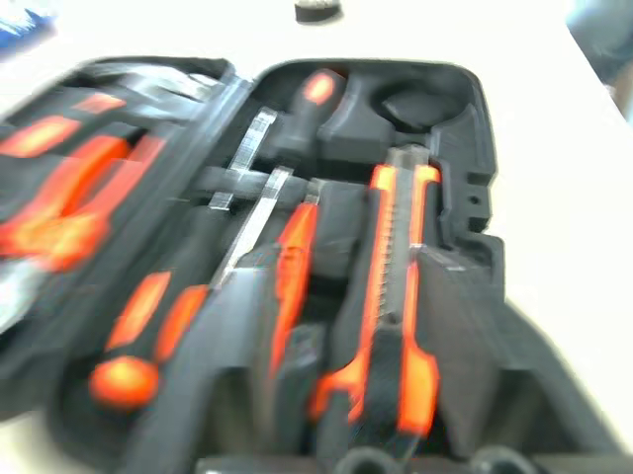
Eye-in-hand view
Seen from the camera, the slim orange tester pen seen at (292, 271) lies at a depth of 15 centimetres.
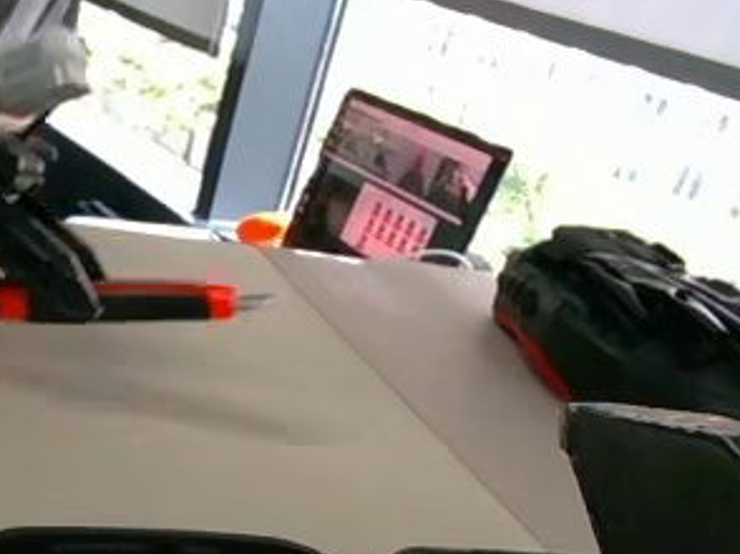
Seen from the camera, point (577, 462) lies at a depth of 10 centimetres.
